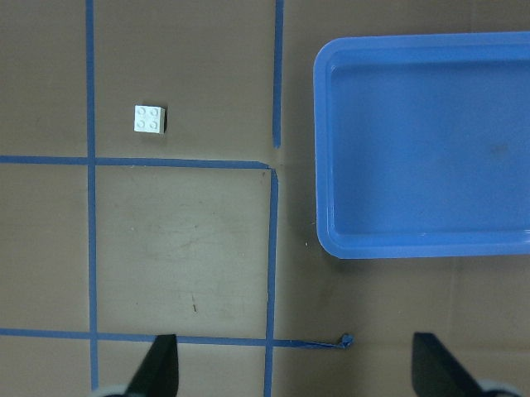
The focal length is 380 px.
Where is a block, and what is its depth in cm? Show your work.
Pixel: (147, 116)
Endpoints: (134, 118), (164, 120)
Size in the image = √((164 - 134)² + (120 - 118)²) = 30 px
Physical size ≈ 3.6 cm
Distance = focal length × physical size / size in the image = 380 × 3.6 / 30 = 45.6 cm
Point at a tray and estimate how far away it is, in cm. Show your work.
Pixel: (422, 116)
Endpoints: (421, 35), (426, 255)
Size in the image = √((426 - 421)² + (255 - 35)²) = 220 px
Physical size ≈ 26.2 cm
Distance = focal length × physical size / size in the image = 380 × 26.2 / 220 = 45.3 cm
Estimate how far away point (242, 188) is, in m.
0.501
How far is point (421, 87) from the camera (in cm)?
48.1
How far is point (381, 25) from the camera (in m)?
0.476
